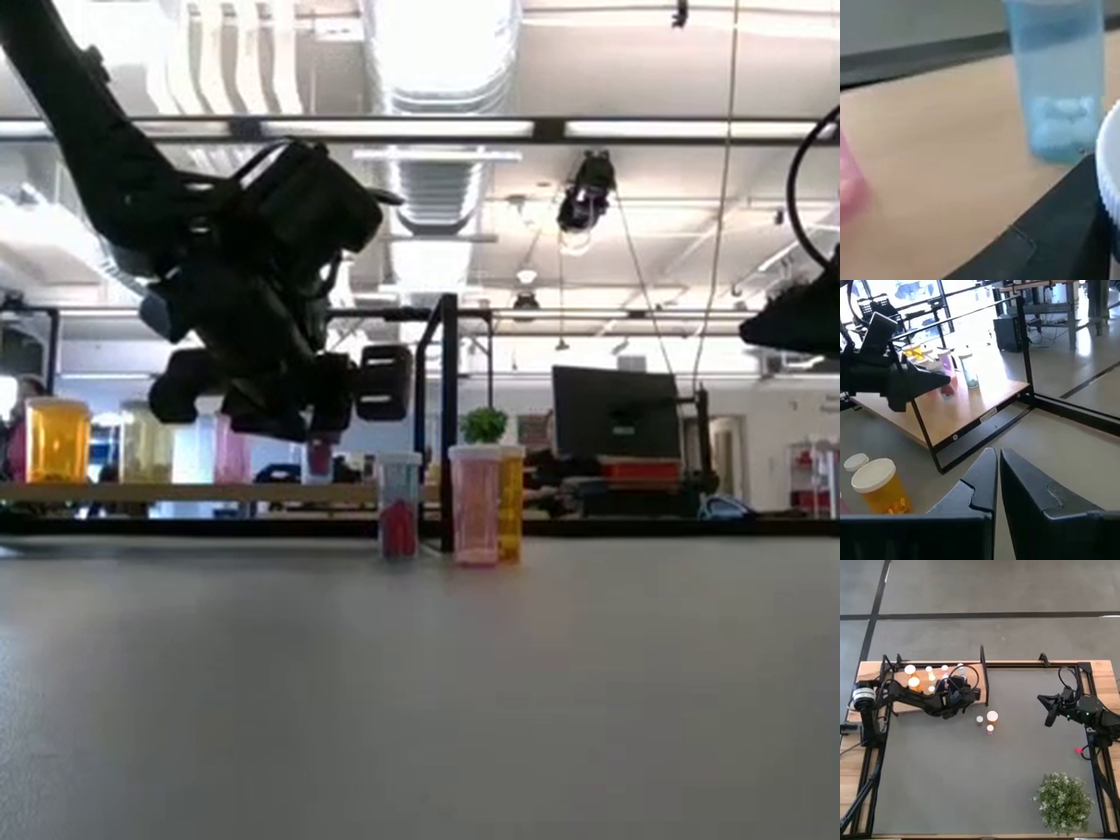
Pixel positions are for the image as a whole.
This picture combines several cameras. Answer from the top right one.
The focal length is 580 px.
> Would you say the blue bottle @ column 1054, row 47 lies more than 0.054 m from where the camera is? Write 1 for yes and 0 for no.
1
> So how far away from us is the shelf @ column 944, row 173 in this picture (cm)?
Maybe 17.1 cm.
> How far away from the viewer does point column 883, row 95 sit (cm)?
It's roughly 19.8 cm from the lens.
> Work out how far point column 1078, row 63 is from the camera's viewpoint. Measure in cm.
It's roughly 14.0 cm from the lens.
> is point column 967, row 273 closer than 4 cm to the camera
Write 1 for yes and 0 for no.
0
